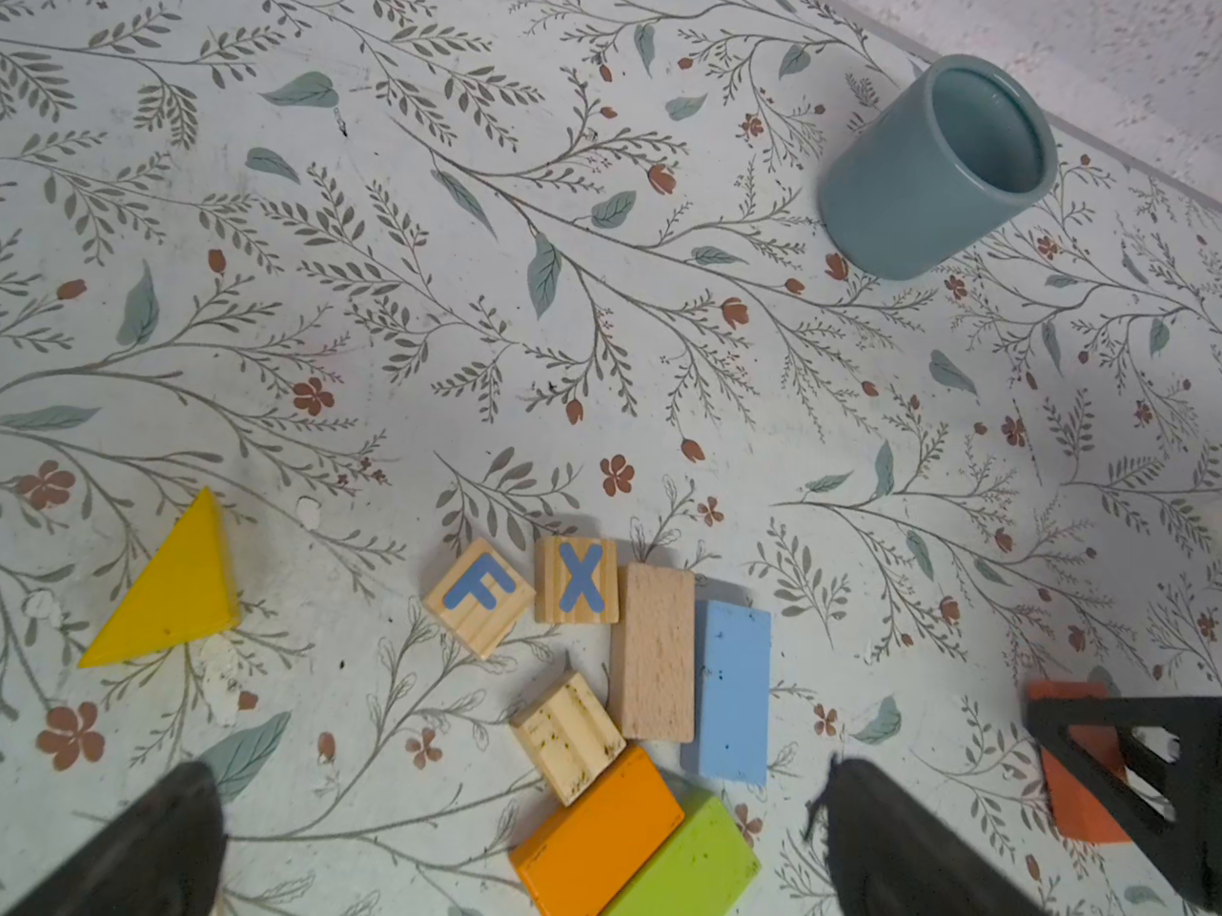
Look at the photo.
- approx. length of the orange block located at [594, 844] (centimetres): 6
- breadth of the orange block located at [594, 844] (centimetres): 3
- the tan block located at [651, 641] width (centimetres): 3
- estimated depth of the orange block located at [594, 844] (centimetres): 22
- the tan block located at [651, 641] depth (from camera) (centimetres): 25
